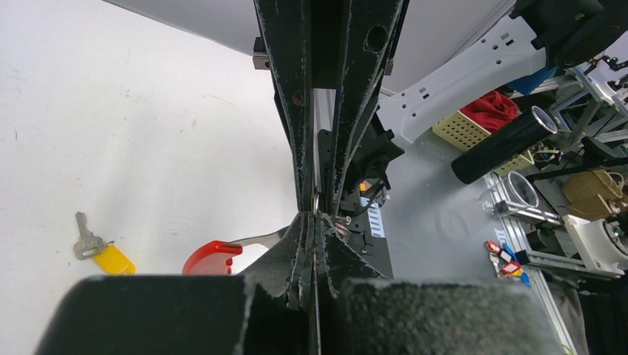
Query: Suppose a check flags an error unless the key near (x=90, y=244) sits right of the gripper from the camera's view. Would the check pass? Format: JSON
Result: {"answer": "no"}
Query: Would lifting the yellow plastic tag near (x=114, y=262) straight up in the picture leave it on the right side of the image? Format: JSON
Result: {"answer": "no"}
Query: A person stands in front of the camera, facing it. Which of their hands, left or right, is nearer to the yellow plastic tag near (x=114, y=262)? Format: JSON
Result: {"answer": "right"}
